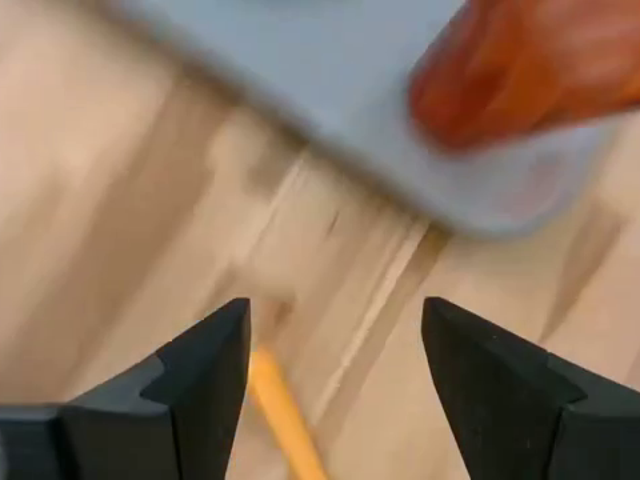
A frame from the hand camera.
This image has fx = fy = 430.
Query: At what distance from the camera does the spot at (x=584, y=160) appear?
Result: It's roughly 0.342 metres from the lens.
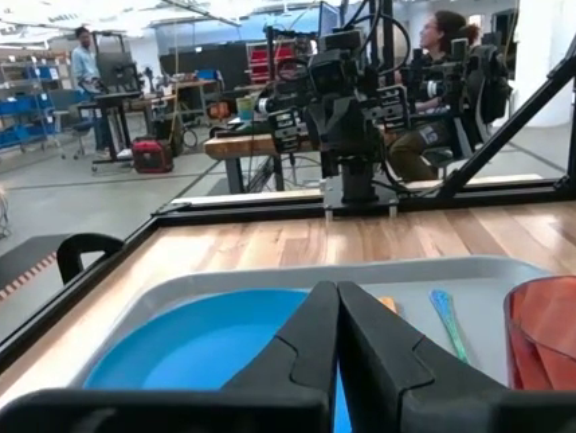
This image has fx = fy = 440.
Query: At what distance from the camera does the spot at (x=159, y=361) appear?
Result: It's roughly 0.408 metres from the lens.
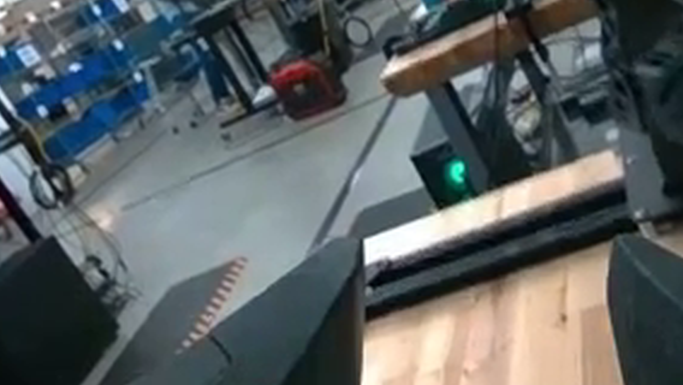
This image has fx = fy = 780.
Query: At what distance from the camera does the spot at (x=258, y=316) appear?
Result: It's roughly 0.081 metres from the lens.
